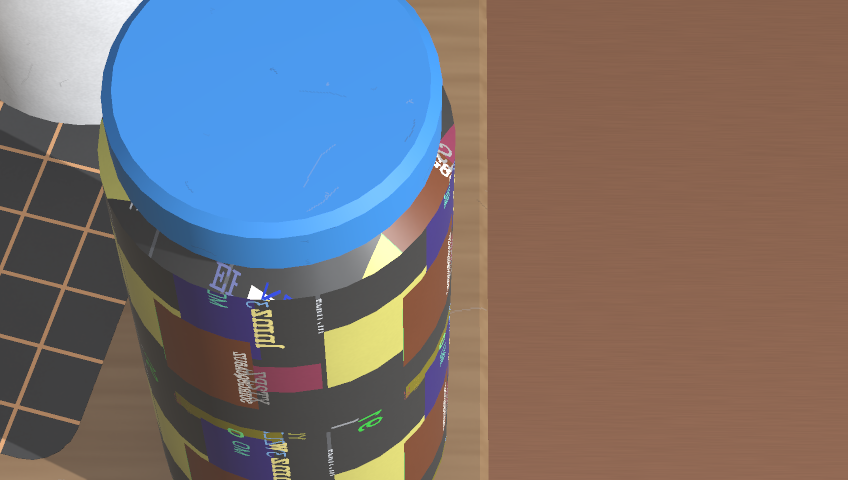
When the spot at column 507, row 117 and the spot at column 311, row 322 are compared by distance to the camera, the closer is the spot at column 311, row 322.
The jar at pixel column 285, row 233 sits 405 mm from the camera.
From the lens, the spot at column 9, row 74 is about 578 mm away.
